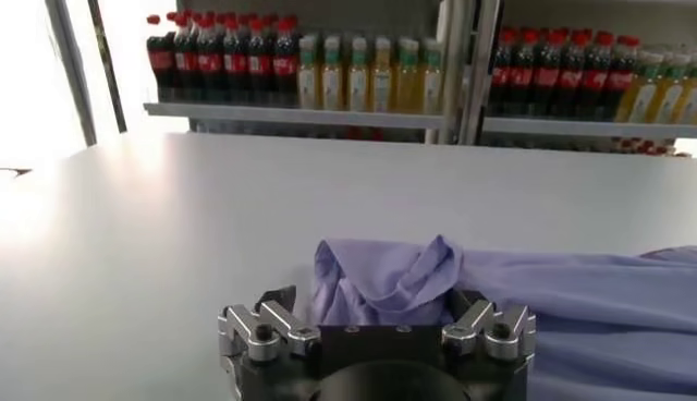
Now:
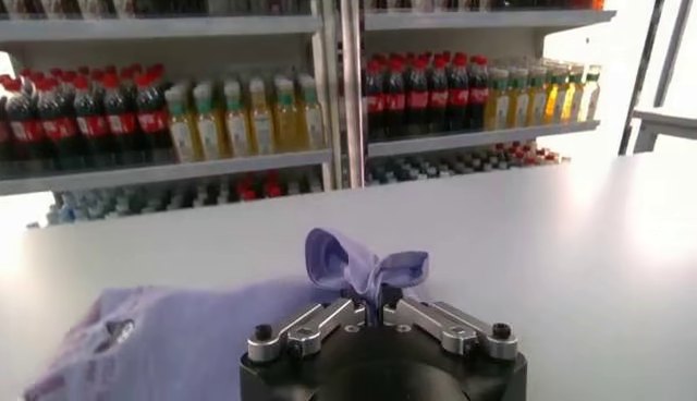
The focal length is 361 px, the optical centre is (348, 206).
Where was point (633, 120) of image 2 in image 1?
out of view
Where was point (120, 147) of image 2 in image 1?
[253, 86]
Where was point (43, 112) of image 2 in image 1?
[200, 47]
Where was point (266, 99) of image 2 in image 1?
[389, 58]
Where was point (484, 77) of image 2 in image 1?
[630, 61]
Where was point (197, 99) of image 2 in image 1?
[327, 50]
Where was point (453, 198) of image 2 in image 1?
[585, 171]
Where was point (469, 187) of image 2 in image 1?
[604, 165]
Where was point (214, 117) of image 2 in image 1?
[338, 69]
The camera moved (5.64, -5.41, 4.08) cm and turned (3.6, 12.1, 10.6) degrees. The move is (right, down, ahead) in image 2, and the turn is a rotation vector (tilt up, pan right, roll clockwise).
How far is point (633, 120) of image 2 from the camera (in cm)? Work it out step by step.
Match in image 1: out of view, so can't triangulate
Estimated depth ≈ 117.1 cm
